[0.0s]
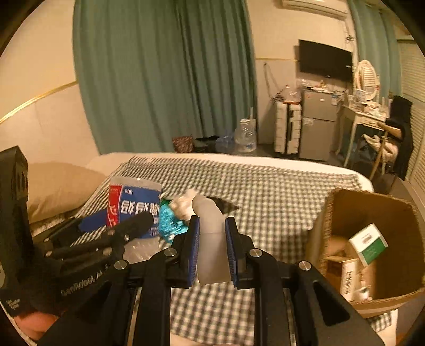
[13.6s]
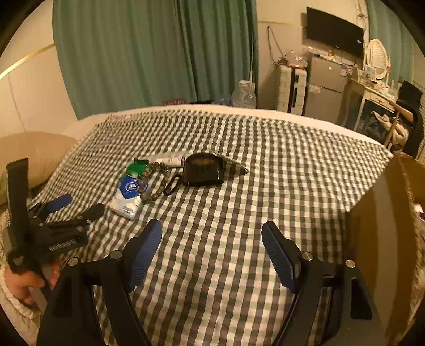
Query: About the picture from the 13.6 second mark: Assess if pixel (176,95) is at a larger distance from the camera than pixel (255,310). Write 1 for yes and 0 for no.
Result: 1
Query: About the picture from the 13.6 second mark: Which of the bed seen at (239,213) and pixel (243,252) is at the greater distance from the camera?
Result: the bed seen at (239,213)
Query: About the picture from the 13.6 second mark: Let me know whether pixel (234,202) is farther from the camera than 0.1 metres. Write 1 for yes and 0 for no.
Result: 1
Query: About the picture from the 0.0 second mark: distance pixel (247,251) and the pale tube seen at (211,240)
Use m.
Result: around 0.04 metres
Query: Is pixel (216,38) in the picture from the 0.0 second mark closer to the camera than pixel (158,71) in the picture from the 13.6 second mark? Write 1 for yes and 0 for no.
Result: 0
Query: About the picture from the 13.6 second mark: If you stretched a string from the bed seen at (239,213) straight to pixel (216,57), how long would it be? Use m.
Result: around 2.03 metres
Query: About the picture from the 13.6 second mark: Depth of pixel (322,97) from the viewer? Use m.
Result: around 1.18 metres
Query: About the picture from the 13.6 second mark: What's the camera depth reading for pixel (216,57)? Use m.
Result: around 1.61 metres
